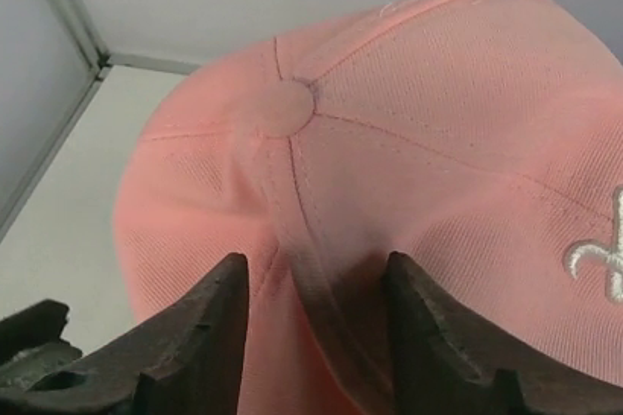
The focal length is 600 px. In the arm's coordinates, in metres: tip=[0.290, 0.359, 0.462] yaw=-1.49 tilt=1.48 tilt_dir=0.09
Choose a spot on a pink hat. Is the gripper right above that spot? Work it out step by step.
Pink hat: pixel (459, 129)
Going straight down, the gripper lands at: (316, 265)
Gap right in the picture ≈ 0.039 m
Gap up in the picture ≈ 0.034 m
Picture right, in the arm's axes = (cos(yaw), sin(yaw)) = (cos(-1.49), sin(-1.49)) = (0.081, -0.997)
Picture up, in the arm's axes = (-sin(yaw), cos(yaw)) = (0.997, 0.081)
Move = gap right * picture right + gap up * picture up = 0.039 * (0.081, -0.997) + 0.034 * (0.997, 0.081) = (0.037, -0.036) m
Goal = tip + move = (0.290, 0.359) + (0.037, -0.036) = (0.327, 0.323) m
Length of the move = sqrt(0.037^2 + (-0.036)^2) = 0.052 m
Lined up (within 0.02 m)? 0.052 >= 0.02, so no
